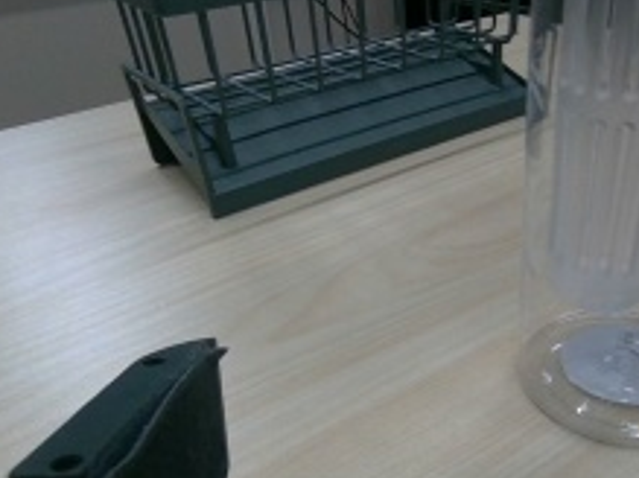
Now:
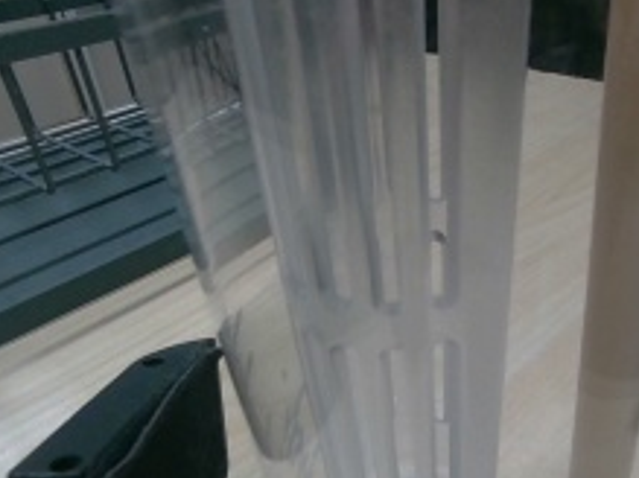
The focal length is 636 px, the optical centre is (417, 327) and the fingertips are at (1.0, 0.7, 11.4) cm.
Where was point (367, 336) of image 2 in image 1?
[612, 114]
